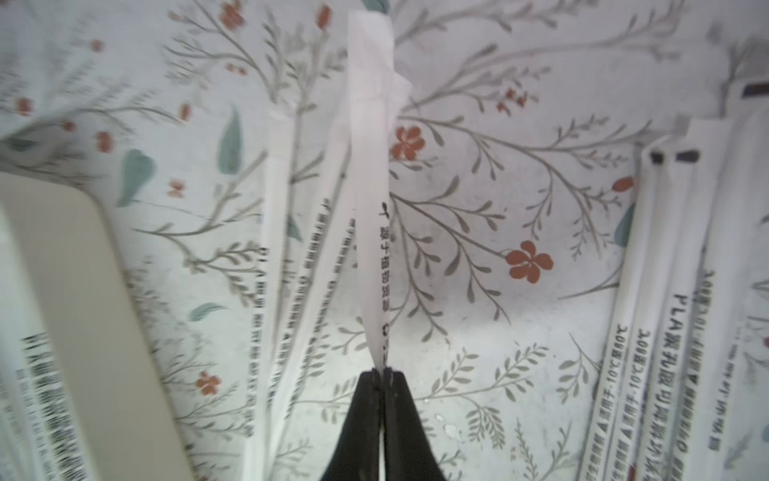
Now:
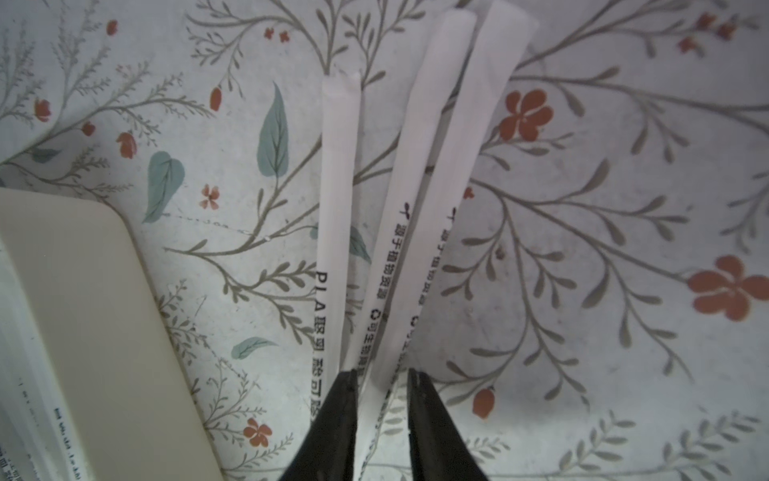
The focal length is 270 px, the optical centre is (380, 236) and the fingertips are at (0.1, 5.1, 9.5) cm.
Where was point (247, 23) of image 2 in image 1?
[213, 57]
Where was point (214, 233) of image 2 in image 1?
[178, 218]
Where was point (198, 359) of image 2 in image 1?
[158, 323]
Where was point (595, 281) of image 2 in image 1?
[452, 257]
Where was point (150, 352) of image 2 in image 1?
[115, 315]
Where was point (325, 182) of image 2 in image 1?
[268, 182]
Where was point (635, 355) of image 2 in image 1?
[477, 308]
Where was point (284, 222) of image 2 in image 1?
[236, 210]
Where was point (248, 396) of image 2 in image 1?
[201, 352]
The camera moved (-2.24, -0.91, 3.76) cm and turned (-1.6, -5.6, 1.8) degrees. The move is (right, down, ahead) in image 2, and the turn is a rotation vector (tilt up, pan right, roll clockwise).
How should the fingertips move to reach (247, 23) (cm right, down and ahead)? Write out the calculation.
In image 1: (213, 57)
Lens distortion: small
Without the rotation = (213, 57) rotated by (1.6, 5.6, -1.8) degrees = (240, 61)
Shift in y = 61 − 23 = 38 px
Pixels from centre = 61 − 236 = -175 px
Depth = (focal length × move down − pixels from centre × move ahead) ÷ shift = (270 × (-0.91) − (-175) × 3.76) ÷ 38 = (-245.7 − (-658)) ÷ 38 = 412.3 ÷ 38 = 10.8 cm
Right of the camera ≈ -5.3 cm
Down from the camera ≈ -8.0 cm
From the fingertips = (right, down, depth) − fingertips = (-5.3, -8.0, 10.8) − (0.1, 5.1, 9.5) = (-5.4, -13.1, 1.3) cm
Would the fingertips close on that exact spot? no
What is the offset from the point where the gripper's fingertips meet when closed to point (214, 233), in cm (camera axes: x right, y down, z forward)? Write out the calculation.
In image 1: (178, 218)
Lens distortion: small
Without the rotation = (178, 218) rotated by (1.6, 5.6, -1.8) degrees = (216, 217)
Shift in y = 217 − 233 = -16 px
Pixels from centre = 217 − 236 = -19 px
Depth = (focal length × move down − pixels from centre × move ahead) ÷ shift = (270 × (-0.91) − (-19) × 3.76) ÷ (-16) = (-245.7 − (-71.44)) ÷ (-16) = -174.26 ÷ (-16) = 10.9 cm
Right of the camera = (x − centre x) × depth ÷ focal length = (214 − 380) × 10.9 ÷ 270 = -6.7 cm
Down from the camera = (y − centre y) × depth ÷ focal length = (233 − 236) × 10.9 ÷ 270 = -0.1 cm
From the fingertips = (right, down, depth) − fingertips = (-6.7, -0.1, 10.9) − (0.1, 5.1, 9.5) = (-6.8, -5.2, 1.4) cm
Would the fingertips close on that exact spot? no
